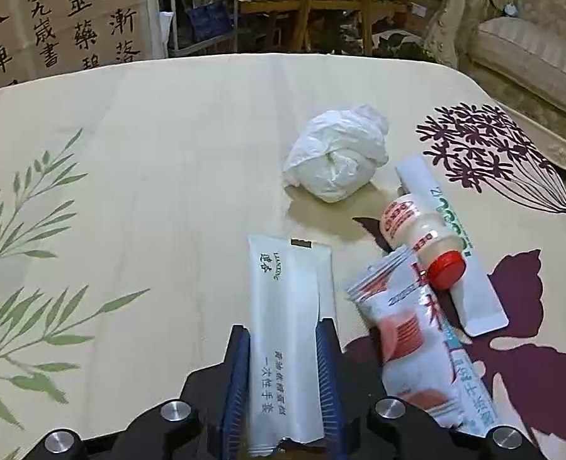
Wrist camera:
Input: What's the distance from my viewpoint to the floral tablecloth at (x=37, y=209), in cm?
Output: 18 cm
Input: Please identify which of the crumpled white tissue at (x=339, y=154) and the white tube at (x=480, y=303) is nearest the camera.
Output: the white tube
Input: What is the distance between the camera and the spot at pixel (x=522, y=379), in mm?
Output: 126 mm
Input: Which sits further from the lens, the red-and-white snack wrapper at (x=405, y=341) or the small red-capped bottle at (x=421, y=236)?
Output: the small red-capped bottle
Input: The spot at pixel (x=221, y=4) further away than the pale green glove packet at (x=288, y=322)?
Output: yes
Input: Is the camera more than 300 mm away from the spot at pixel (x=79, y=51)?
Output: yes
